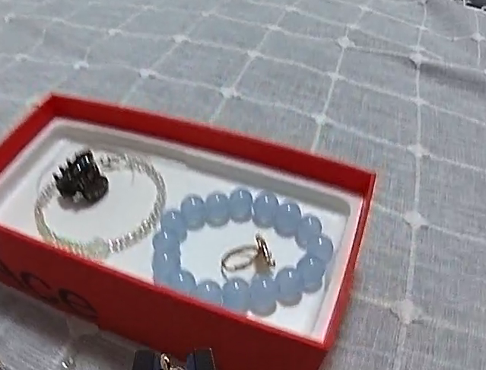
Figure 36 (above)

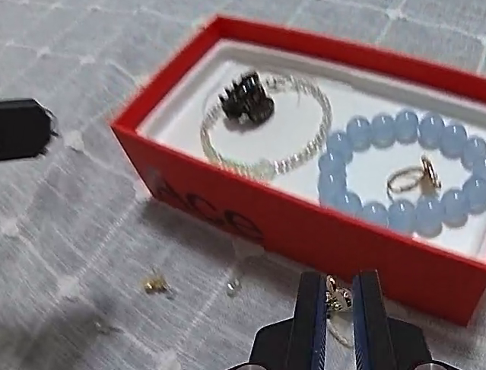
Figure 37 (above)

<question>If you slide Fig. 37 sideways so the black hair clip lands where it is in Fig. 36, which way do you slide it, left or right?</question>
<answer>left</answer>
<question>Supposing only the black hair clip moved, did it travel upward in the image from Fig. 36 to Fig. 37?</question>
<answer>yes</answer>
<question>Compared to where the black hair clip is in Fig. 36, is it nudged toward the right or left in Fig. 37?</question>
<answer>right</answer>
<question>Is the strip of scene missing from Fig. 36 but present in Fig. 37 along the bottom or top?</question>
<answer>bottom</answer>
